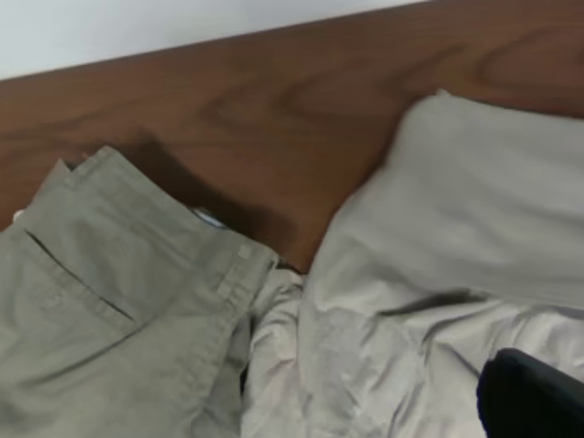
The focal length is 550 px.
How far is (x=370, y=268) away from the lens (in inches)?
21.07

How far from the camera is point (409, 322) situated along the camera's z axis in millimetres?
514

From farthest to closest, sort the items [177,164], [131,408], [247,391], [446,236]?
[177,164]
[446,236]
[247,391]
[131,408]

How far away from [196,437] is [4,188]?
387mm

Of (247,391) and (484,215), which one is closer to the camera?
(247,391)

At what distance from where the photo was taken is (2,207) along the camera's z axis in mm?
601

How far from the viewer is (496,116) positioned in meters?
0.57

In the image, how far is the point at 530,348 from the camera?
19.65 inches

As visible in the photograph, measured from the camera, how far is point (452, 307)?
0.52 metres

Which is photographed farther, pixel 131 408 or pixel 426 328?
pixel 426 328

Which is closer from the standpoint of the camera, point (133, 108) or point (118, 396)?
point (118, 396)

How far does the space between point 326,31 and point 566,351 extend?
0.40 m

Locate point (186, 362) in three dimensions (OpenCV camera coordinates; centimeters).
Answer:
(-7.9, 10.5, 40.9)

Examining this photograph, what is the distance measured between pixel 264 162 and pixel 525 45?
29.7cm

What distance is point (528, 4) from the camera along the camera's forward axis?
614mm

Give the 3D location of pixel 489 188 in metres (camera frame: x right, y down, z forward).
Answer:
(0.184, -0.030, 0.549)

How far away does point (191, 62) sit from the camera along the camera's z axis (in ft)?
2.11

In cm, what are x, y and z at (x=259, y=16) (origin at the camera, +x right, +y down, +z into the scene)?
(-3.7, -23.2, 62.1)

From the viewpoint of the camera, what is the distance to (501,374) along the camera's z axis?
0.319 feet

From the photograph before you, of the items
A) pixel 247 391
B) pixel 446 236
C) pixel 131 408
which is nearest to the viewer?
pixel 131 408

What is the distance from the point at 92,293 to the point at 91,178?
0.362 feet

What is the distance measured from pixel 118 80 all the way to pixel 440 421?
19.61 inches

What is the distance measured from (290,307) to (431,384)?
0.440 feet
